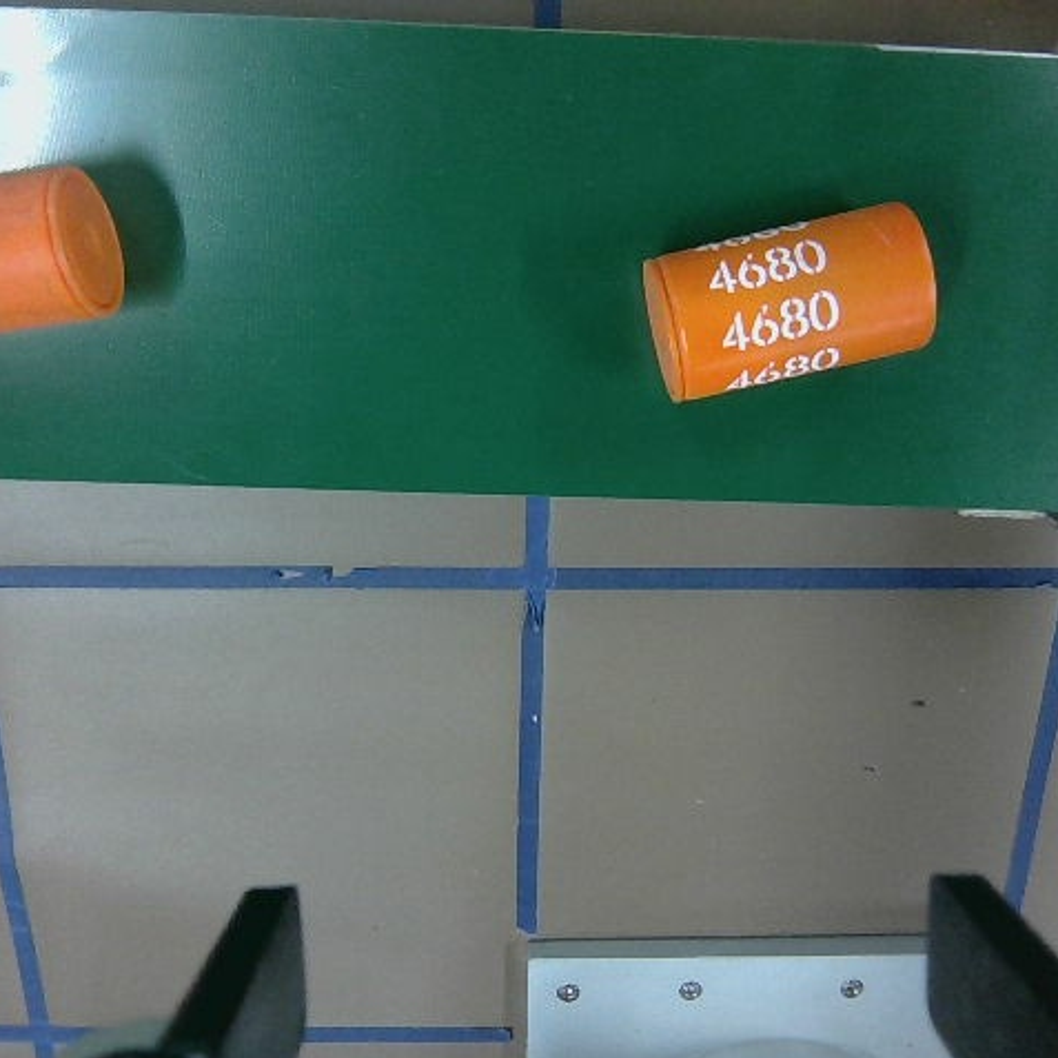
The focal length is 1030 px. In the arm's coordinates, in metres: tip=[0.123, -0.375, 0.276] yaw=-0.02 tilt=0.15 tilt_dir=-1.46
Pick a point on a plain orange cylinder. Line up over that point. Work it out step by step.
Plain orange cylinder: at (7, 253)
Spot straight below the gripper: (547, 498)
Error right in the image ≈ -0.158 m
Error up in the image ≈ 0.103 m
Image right, in the arm's axes = (cos(yaw), sin(yaw)) = (cos(-0.02), sin(-0.02)) = (1.000, -0.020)
Image up, in the arm's axes = (-sin(yaw), cos(yaw)) = (0.020, 1.000)
Move = error right * image right + error up * image up = -0.158 * (1.000, -0.020) + 0.103 * (0.020, 1.000) = (-0.156, 0.106) m
Goal = tip + move = (0.123, -0.375) + (-0.156, 0.106) = (-0.033, -0.269) m
Length of the move = sqrt((-0.156)^2 + 0.106^2) = 0.189 m
Already lined up (within 0.02 m)? 0.189 >= 0.02, so no
